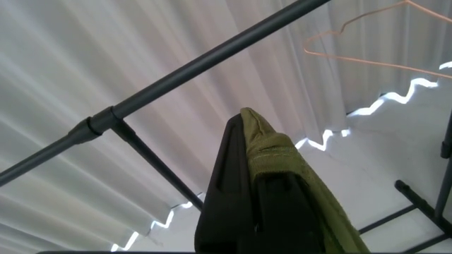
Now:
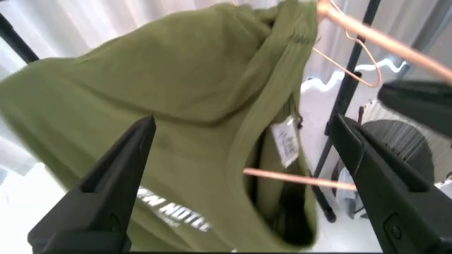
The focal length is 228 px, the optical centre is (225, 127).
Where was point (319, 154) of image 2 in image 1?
[430, 179]
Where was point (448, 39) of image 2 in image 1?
out of view
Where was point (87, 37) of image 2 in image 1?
[162, 113]
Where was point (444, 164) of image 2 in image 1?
out of view
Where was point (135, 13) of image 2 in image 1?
[200, 81]
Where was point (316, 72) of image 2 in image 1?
[387, 86]
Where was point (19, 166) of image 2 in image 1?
[119, 238]
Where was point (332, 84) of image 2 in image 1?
[411, 92]
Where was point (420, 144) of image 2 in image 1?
out of view
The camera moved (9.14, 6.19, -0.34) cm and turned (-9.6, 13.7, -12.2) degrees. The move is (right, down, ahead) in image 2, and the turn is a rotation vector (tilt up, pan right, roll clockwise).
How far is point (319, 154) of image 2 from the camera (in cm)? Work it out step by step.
In image 1: (430, 179)
Lens distortion: small
Corrected for the turn = (430, 179) rotated by (9.6, -13.7, 12.2) degrees = (335, 165)
Shift in x = 335 - 319 = 16 px
Pixels from centre = 335 - 225 = 110 px
Depth = (focal length × move right - pixels from centre × move ahead) / shift = (228 × 9.14 - 110 × (-0.34)) / 16 = (2083.92 - (-37.4)) / 16 = 2121.32 / 16 = 132.6 cm
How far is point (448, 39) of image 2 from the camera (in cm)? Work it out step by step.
In image 1: out of view, so can't triangulate
Estimated depth ≈ 120.0 cm
